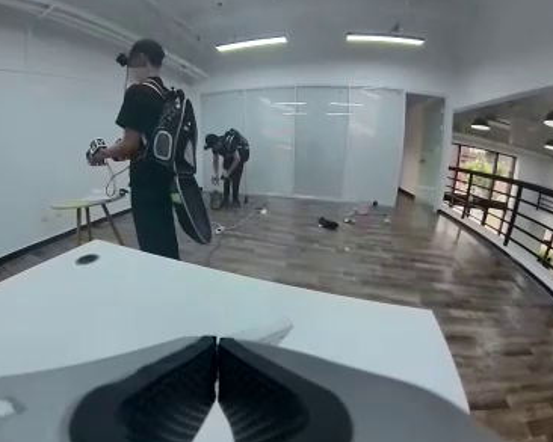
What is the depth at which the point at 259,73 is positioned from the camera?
13.897 feet

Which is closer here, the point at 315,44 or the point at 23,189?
the point at 23,189

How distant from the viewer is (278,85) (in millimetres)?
4252

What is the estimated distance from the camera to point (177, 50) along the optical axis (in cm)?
350.8

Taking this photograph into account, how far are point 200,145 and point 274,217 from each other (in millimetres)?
2827

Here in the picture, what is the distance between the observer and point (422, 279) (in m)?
1.923

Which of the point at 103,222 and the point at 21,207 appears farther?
the point at 103,222

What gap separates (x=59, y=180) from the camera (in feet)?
6.291

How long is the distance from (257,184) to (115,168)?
2.832 m

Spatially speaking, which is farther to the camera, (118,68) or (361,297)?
(118,68)

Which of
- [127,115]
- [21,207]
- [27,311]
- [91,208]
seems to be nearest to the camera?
[27,311]

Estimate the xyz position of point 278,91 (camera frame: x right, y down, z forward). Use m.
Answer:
(0.132, -2.559, 4.285)

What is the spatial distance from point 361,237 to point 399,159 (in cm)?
238.7

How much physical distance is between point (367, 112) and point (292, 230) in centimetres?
288.0

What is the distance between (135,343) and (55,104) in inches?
123.43

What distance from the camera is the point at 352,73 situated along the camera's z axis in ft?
12.977

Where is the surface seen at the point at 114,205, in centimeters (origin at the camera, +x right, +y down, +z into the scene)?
(-242.2, -26.0, 288.3)

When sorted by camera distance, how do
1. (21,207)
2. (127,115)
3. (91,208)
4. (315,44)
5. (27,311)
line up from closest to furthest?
(27,311) < (127,115) < (21,207) < (91,208) < (315,44)

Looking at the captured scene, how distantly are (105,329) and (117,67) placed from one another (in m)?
3.915

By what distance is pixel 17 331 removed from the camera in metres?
0.186

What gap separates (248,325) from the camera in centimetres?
32.8

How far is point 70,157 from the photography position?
202.9cm

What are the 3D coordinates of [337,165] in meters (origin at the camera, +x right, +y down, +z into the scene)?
(1.196, -1.072, 4.479)
